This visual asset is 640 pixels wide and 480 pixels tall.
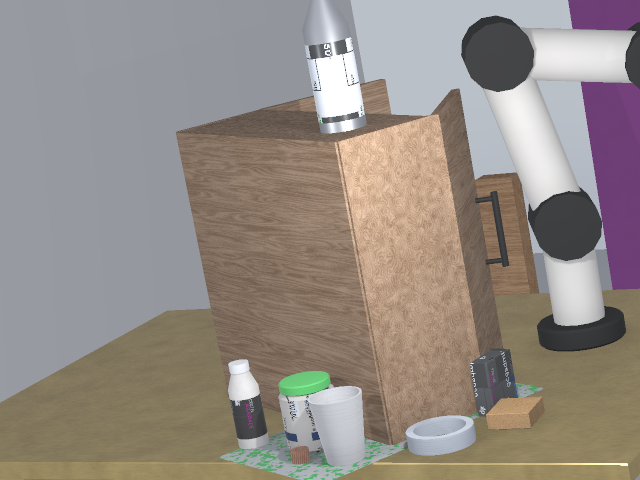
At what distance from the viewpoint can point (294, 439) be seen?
8.921 feet

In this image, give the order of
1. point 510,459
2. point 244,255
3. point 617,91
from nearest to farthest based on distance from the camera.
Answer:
point 510,459 → point 244,255 → point 617,91

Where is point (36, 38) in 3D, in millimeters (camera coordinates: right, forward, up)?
(-894, 5929, 635)

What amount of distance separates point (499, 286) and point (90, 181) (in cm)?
148.6

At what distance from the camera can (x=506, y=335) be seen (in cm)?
314.7

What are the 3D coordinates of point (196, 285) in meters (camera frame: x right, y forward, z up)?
(-0.435, 6.631, -0.160)

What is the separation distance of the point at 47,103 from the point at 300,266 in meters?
3.326

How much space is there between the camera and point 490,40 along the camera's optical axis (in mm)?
2890

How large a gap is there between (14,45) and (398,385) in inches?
134.55

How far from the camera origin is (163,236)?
647.2 cm

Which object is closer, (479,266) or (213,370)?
(479,266)

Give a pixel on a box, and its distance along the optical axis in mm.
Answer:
(515, 413), 2657 mm

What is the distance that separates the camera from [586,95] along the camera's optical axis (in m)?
3.950

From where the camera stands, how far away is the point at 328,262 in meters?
2.703

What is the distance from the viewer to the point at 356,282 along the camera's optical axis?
265.2cm

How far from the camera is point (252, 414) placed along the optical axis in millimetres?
2786

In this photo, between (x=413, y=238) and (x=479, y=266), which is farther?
(x=479, y=266)

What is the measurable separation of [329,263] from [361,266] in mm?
78
